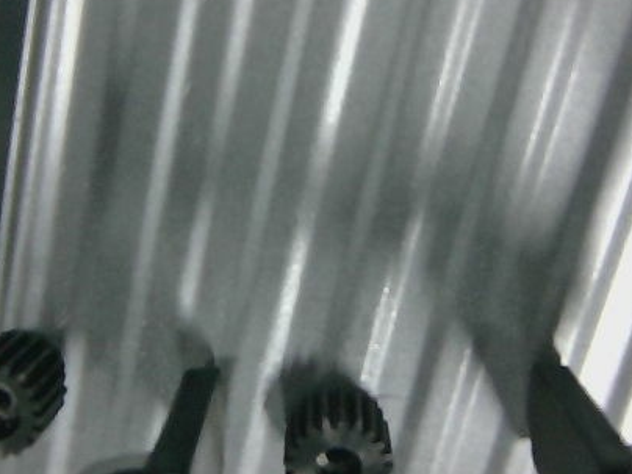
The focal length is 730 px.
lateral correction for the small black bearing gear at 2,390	left
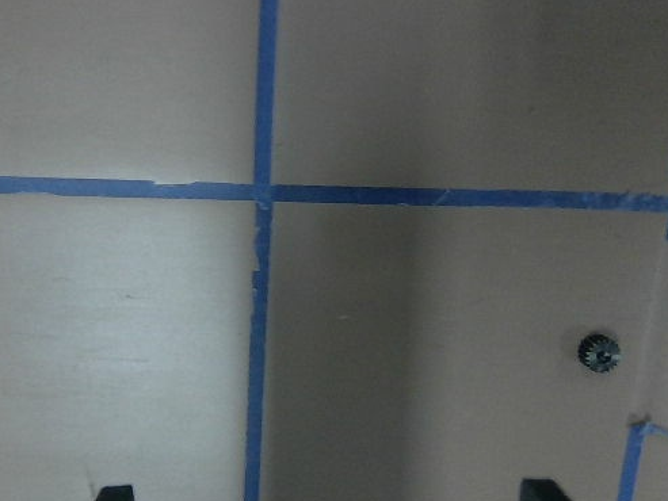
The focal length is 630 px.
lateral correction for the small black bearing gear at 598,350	right
